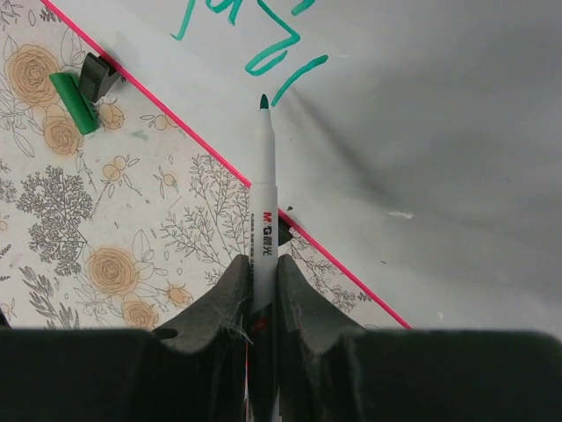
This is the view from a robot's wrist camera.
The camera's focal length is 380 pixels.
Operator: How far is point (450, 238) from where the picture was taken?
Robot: Roughly 260 mm.
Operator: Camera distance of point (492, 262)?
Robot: Roughly 264 mm.
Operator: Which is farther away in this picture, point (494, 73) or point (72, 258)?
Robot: Point (72, 258).
